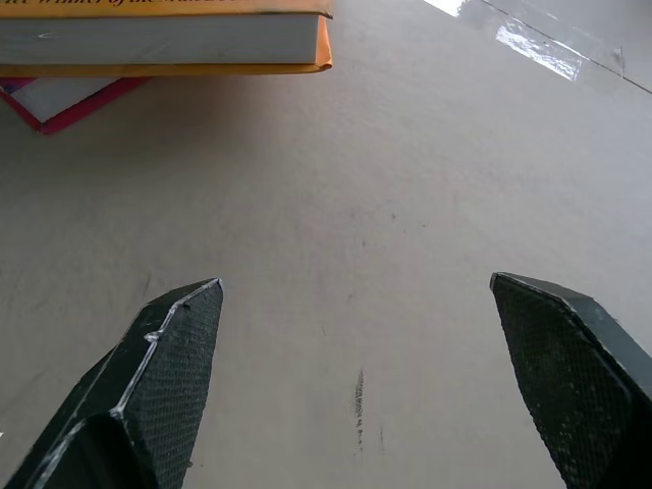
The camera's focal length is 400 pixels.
Depth check: is pixel <141, 434> in front of pixel <397, 468> from the camera's point of view? yes
How far does the camera sit from pixel <446, 168>? A rough figure will do. 0.19 m
What distance is pixel <322, 408> from the camera at? A rough figure will do. 0.13 m
Find the distance between pixel <446, 168> and pixel <141, 434>. A rough figure will do. 0.17 m
What's the range from the camera to pixel <253, 59>? A rough figure will do. 0.16 m
